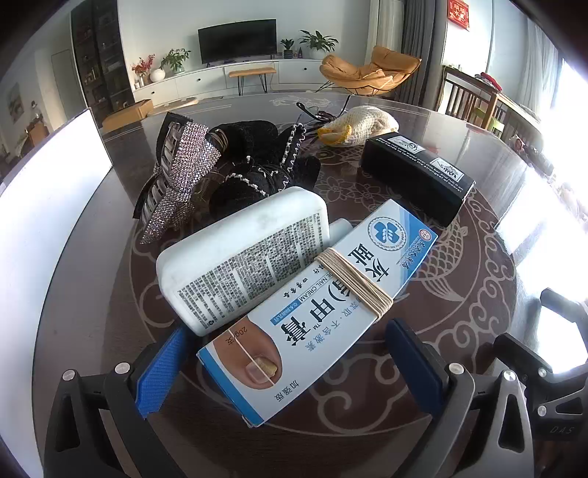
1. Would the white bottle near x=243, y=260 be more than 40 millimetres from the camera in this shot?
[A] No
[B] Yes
[B] Yes
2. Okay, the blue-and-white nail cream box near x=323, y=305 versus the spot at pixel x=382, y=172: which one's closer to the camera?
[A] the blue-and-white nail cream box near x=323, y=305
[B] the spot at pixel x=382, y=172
[A] the blue-and-white nail cream box near x=323, y=305
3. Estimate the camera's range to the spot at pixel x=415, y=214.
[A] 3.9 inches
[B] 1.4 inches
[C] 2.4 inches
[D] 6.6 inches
[D] 6.6 inches
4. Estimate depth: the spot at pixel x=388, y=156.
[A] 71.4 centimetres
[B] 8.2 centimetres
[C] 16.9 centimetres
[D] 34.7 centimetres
[C] 16.9 centimetres
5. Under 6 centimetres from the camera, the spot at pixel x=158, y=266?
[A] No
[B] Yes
[A] No
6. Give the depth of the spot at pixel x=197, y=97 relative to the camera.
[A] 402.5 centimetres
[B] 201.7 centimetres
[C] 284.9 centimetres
[B] 201.7 centimetres
